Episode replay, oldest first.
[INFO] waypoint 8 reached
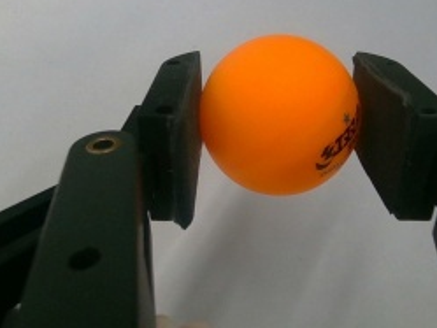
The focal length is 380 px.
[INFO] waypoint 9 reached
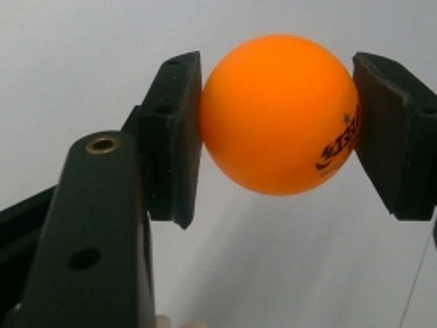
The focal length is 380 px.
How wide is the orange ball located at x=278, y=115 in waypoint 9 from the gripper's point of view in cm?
That'd be about 3.7 cm.
